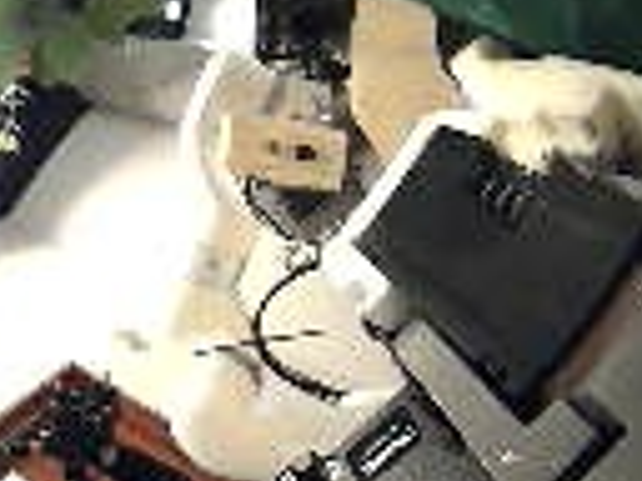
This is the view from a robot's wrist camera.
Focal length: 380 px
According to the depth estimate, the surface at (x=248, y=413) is 48.3cm from the camera.
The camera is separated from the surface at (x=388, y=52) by 15.9cm.
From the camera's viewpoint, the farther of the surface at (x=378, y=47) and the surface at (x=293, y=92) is the surface at (x=293, y=92).
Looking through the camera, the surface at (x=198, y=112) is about 39.1cm away.
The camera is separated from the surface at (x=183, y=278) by 43.9cm.
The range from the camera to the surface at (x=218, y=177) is 41.0cm.
